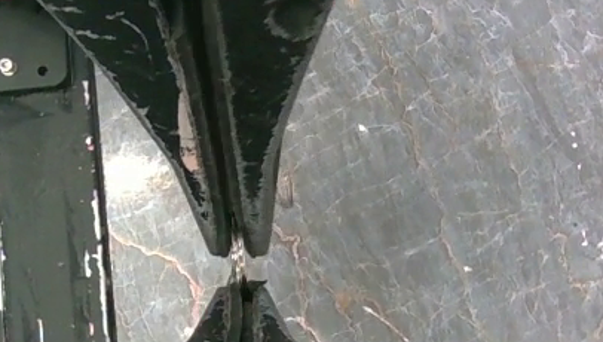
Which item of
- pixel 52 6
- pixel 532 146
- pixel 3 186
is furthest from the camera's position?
pixel 532 146

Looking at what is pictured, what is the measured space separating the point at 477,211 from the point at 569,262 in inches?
2.48

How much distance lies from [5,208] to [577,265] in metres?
0.345

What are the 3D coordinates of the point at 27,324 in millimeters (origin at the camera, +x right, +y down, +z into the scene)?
(-161, 90, 358)

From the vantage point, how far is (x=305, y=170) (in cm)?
39.3

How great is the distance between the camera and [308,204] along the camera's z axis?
38.9cm

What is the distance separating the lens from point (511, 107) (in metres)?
0.414

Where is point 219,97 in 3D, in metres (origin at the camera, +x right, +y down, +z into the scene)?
(-0.015, -0.013, 0.112)

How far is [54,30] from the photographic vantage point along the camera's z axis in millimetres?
387

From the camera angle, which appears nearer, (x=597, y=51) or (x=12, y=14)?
(x=12, y=14)

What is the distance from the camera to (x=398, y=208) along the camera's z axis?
1.292 feet

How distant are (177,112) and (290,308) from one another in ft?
0.915

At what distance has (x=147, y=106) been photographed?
11.2cm

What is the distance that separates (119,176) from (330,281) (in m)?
0.142

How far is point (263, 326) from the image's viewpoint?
0.113m

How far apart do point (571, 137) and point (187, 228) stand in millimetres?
242

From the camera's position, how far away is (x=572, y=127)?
41.5cm

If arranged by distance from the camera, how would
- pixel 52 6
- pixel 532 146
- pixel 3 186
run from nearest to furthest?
pixel 52 6
pixel 3 186
pixel 532 146

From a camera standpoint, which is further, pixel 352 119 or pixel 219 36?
pixel 352 119

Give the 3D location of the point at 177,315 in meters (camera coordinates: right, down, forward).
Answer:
(-0.073, 0.085, 0.369)

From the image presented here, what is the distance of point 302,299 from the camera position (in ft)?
1.239

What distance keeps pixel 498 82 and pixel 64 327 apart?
0.996 feet

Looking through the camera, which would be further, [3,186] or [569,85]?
[569,85]
